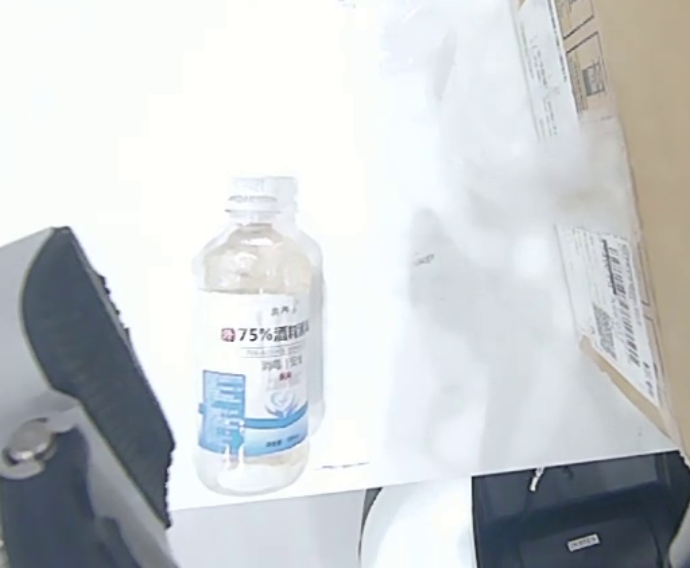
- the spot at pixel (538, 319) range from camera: 407 millimeters
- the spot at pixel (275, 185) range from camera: 397 millimeters
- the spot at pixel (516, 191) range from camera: 392 millimeters
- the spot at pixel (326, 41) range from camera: 383 millimeters
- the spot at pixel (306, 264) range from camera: 386 millimeters
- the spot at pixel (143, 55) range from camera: 393 millimeters
